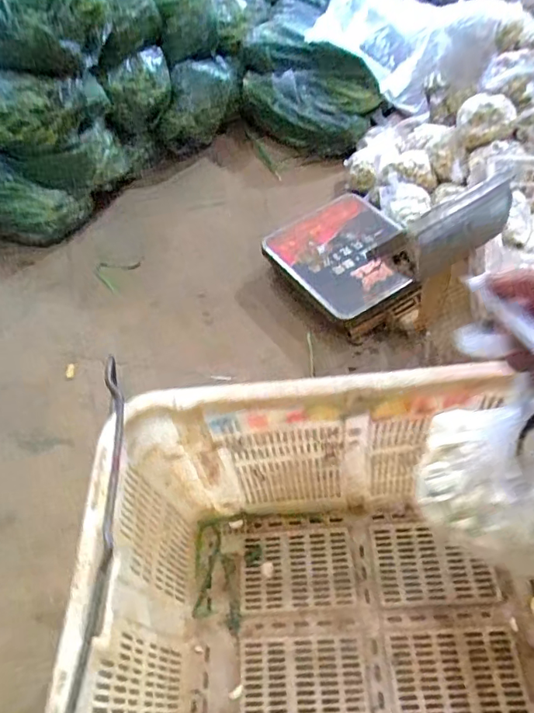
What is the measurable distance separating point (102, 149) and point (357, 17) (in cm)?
88.2

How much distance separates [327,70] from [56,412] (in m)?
1.223

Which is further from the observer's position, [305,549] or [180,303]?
[180,303]

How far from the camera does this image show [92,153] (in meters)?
1.365

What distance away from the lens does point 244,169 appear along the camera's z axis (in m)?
1.521

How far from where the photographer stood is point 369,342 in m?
1.119

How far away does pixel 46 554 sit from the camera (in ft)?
3.086

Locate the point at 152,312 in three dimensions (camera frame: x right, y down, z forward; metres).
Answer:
(-0.280, -0.107, 1.242)

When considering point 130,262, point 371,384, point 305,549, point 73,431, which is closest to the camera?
point 371,384

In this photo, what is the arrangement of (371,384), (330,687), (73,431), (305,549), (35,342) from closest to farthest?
(371,384) < (330,687) < (305,549) < (73,431) < (35,342)

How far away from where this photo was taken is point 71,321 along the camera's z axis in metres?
1.252

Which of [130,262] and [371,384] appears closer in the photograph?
[371,384]

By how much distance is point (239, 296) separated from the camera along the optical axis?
126.5cm

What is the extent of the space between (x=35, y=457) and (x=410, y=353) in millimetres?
833

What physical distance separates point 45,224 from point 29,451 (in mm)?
654

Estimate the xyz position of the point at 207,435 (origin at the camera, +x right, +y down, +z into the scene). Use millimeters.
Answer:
(-85, 113, 728)

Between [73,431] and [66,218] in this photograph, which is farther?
[66,218]

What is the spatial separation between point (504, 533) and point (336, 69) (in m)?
1.484

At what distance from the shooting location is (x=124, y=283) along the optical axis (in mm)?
1333

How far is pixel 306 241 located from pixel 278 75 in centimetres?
63.4

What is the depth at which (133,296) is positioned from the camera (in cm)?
130.6

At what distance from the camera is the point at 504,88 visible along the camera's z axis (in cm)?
126.9

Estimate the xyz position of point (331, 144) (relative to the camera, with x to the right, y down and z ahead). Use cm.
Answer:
(18.9, -61.8, 148.4)
